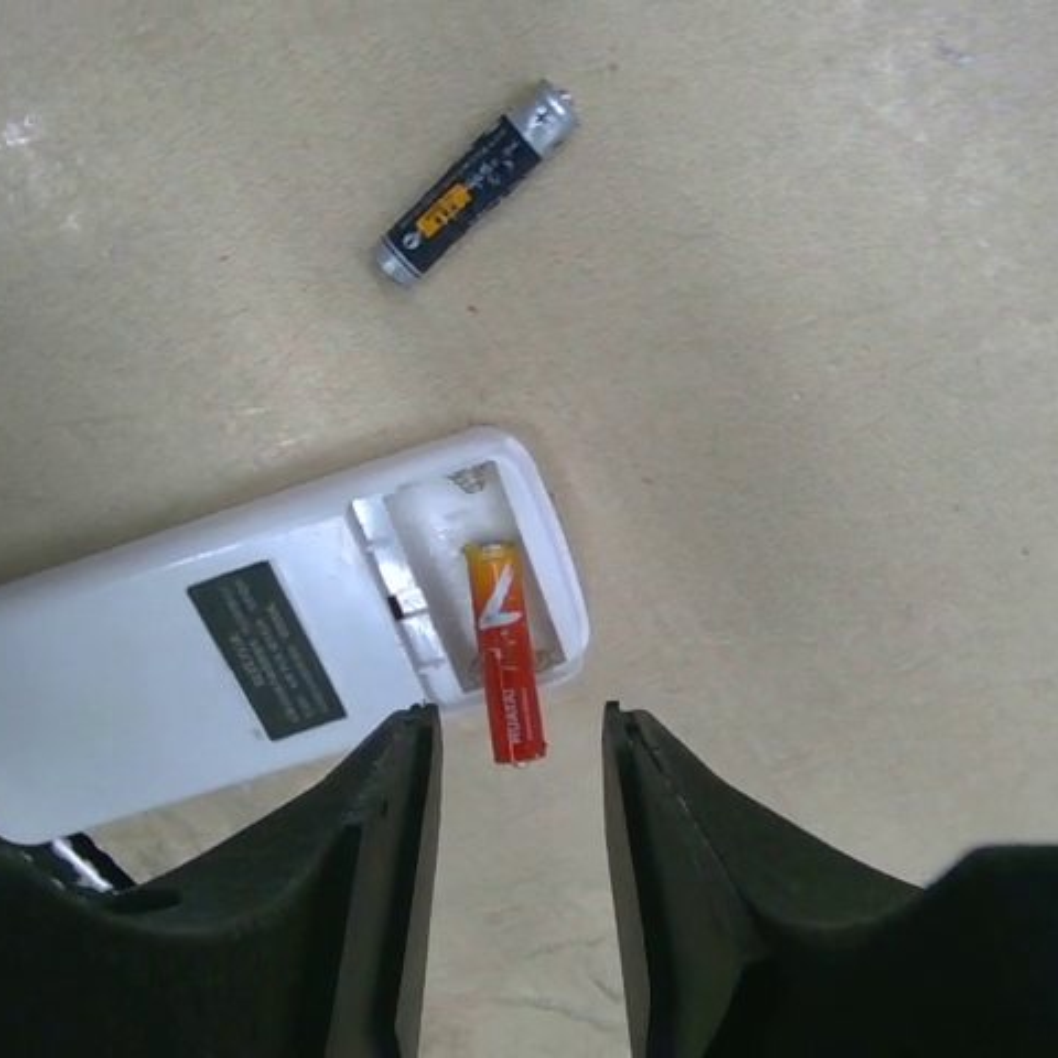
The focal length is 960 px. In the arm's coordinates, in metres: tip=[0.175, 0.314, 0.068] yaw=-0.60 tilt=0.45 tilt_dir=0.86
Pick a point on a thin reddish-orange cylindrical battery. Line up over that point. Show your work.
Thin reddish-orange cylindrical battery: at (505, 640)
Spot straight below the gripper: (514, 609)
Gap right in the image ≈ -0.002 m
Gap up in the image ≈ -0.006 m
Image right, in the arm's axes = (cos(yaw), sin(yaw)) = (cos(-0.60), sin(-0.60)) = (0.825, -0.565)
Image up, in the arm's axes = (-sin(yaw), cos(yaw)) = (0.565, 0.825)
Move = gap right × image right + gap up × image up = -0.002 × (0.825, -0.565) + (-0.006) × (0.565, 0.825) = (-0.005, -0.004) m
Target = tip + move = (0.175, 0.314) + (-0.005, -0.004) = (0.170, 0.310) m
Distance to move = √((-0.005)² + (-0.004)²) = 0.006 m
Lined up before moving (within 0.02 m)? 0.006 < 0.02, so yes
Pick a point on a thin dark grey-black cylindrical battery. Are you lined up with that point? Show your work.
Thin dark grey-black cylindrical battery: at (472, 186)
Spot straight below the gripper: (514, 609)
Gap right in the image ≈ -0.007 m
Gap up in the image ≈ 0.075 m
Image right, in the arm's axes = (cos(yaw), sin(yaw)) = (cos(-0.60), sin(-0.60)) = (0.825, -0.565)
Image up, in the arm's axes = (-sin(yaw), cos(yaw)) = (0.565, 0.825)
Move = gap right × image right + gap up × image up = -0.007 × (0.825, -0.565) + 0.075 × (0.565, 0.825) = (0.037, 0.066) m
Target = tip + move = (0.175, 0.314) + (0.037, 0.066) = (0.212, 0.380) m
Distance to move = √(0.037² + 0.066²) = 0.076 m
Lined up (within 0.02 m)? 0.076 ≥ 0.02, so no
